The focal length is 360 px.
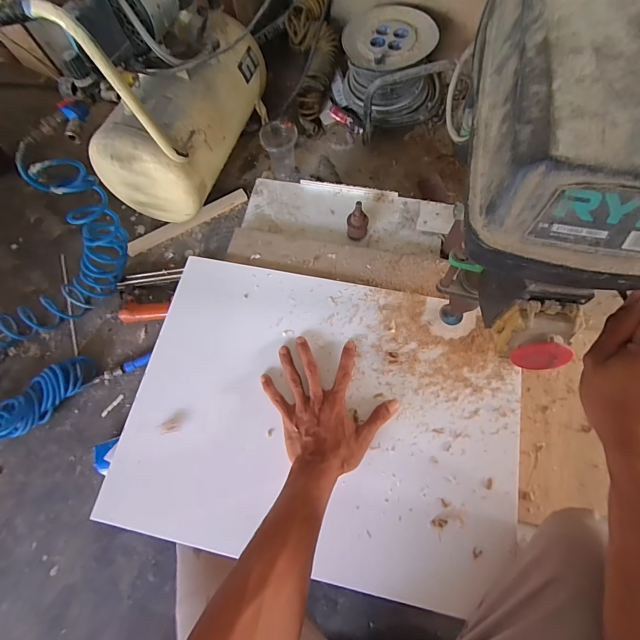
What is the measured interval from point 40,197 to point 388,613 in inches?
46.71

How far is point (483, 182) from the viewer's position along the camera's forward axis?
246 millimetres

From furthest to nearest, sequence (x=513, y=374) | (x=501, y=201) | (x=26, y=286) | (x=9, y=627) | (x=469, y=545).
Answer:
(x=26, y=286) > (x=9, y=627) > (x=513, y=374) > (x=469, y=545) > (x=501, y=201)

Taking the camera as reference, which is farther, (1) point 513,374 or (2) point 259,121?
(2) point 259,121

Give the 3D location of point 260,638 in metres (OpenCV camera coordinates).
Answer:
(-0.045, 0.240, 0.271)

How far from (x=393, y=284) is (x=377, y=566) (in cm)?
37.9

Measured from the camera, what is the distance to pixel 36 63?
40.55 inches

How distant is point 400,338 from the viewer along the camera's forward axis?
527 mm

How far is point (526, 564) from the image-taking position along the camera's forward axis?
1.225ft

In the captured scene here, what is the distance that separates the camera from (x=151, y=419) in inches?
19.61

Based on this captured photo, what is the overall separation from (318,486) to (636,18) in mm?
461

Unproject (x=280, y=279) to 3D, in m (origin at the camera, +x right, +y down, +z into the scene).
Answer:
(-0.062, -0.064, 0.571)

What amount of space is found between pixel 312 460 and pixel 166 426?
0.691 feet

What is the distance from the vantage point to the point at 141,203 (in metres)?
0.762

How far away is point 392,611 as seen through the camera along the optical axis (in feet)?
2.037

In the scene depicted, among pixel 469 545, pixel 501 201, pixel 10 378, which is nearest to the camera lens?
pixel 501 201

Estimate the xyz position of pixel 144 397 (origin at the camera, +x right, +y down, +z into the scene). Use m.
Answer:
(-0.251, 0.111, 0.512)

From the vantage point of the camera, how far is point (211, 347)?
0.536 metres

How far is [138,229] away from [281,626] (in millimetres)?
887

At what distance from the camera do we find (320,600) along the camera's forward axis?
2.053 feet

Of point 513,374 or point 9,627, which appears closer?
point 513,374

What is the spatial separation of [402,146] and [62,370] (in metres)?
0.970

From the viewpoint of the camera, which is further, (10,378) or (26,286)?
(26,286)
